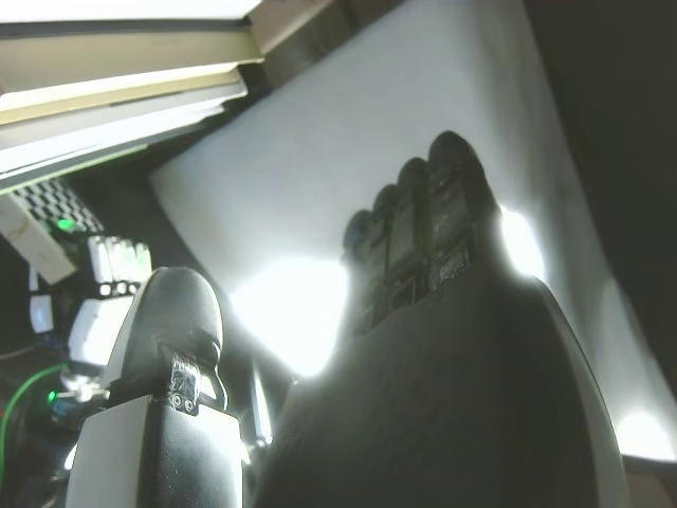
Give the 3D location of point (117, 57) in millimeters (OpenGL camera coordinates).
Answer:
(-112, 97, -156)

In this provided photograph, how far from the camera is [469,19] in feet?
0.925

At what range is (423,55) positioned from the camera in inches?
11.58

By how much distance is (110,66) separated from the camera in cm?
15.3

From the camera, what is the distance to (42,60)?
0.427ft

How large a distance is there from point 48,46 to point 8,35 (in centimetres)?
1.3

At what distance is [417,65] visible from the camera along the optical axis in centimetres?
29.9

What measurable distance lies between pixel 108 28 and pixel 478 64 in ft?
0.872

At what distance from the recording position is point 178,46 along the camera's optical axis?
0.605 ft

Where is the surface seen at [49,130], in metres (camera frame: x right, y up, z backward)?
(-0.142, 0.063, -0.154)

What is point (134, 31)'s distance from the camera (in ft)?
0.541

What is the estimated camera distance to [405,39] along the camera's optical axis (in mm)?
292

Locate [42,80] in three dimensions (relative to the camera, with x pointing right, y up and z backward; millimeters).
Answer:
(-123, 72, -130)

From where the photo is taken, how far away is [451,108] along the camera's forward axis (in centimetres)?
31.0
